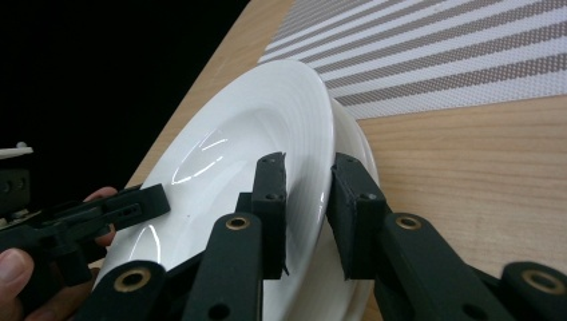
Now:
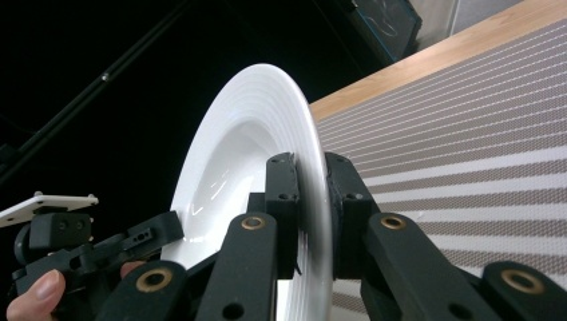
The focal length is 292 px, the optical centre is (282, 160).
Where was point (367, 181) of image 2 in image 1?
[368, 4]
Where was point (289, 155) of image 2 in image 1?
moved
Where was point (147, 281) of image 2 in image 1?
on the gripper
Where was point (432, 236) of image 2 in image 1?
[450, 18]
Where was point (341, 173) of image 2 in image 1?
on the gripper
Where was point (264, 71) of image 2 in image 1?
moved
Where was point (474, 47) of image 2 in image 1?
out of view
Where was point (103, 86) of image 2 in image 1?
out of view
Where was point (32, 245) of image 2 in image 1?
out of view
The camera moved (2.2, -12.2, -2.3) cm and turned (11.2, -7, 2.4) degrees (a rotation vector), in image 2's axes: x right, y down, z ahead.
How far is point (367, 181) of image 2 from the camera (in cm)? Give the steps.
Same point in image 1: (368, 4)
Lens distortion: small
Without the rotation = (368, 4) rotated by (-11.2, 7, -2.4) degrees = (394, 63)
Disparity in y = 63 - 181 = -118 px
Pixels from centre = 63 - 160 = -97 px
Depth = (focal length * move down - pixels from centre * move ahead) / disparity = (292 * (-12.2) - (-97) * (-2.3)) / (-118) = (-3562.4 - 223.1) / (-118) = -3785.5 / (-118) = 32.1 cm
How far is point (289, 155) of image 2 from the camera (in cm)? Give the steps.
Same point in image 1: it moved, so can't triangulate
Estimated depth: about 10.3 cm
